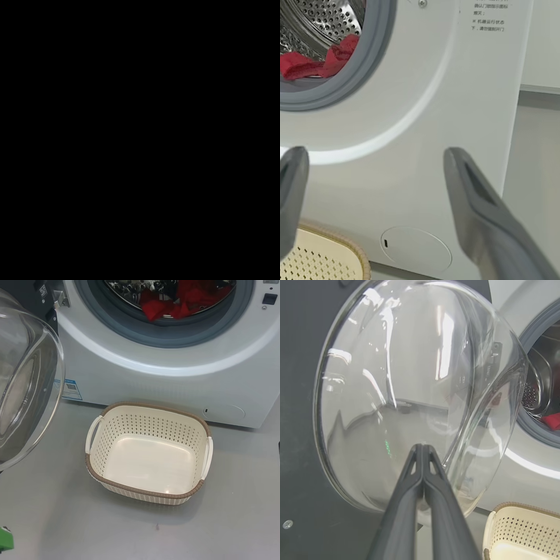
Which is closer to where the photo was taken from, the point at (x=375, y=198) or the point at (x=476, y=152)? From the camera's viewpoint, the closer of the point at (x=375, y=198) and the point at (x=476, y=152) is the point at (x=476, y=152).
For this image, determine the depth of the point at (x=549, y=201). In camera coordinates, the point at (x=549, y=201) has a depth of 724 millimetres.
Give me the range from the camera to the point at (x=385, y=36). The camera sees the point at (x=385, y=36) at a depth of 348 millimetres.
Which is nearer to the camera, would you say: the point at (x=318, y=238) or the point at (x=403, y=116)? Of the point at (x=318, y=238) and the point at (x=403, y=116), the camera is closer to the point at (x=403, y=116).
how far is it the point at (x=476, y=152) to the point at (x=318, y=238) The vector from the point at (x=476, y=152) to the point at (x=318, y=238) has a length of 246 millimetres.
I want to know how far the point at (x=416, y=29) is from the camera. Looking through the camera, the point at (x=416, y=29) is about 339 millimetres away.
Determine the distance from the point at (x=549, y=201) to the point at (x=375, y=198). The vector from the point at (x=549, y=201) to the point at (x=375, y=198) has a length of 401 millimetres.
